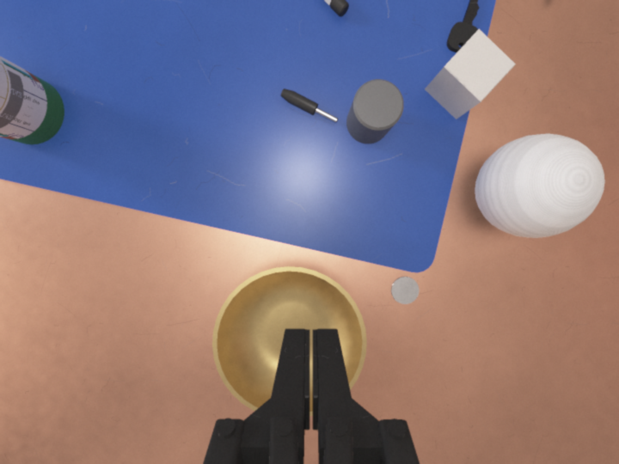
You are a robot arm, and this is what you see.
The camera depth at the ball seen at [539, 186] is 17 centimeters.
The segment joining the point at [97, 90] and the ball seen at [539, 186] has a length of 30 centimeters.
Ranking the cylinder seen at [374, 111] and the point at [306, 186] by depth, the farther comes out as the point at [306, 186].
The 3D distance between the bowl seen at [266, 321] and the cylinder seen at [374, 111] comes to 17 centimeters.
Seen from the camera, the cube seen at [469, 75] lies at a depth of 19 centimeters.
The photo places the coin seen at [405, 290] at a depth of 23 centimeters.
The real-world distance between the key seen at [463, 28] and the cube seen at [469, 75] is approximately 6 centimeters.
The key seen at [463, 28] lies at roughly 22 centimeters from the camera.
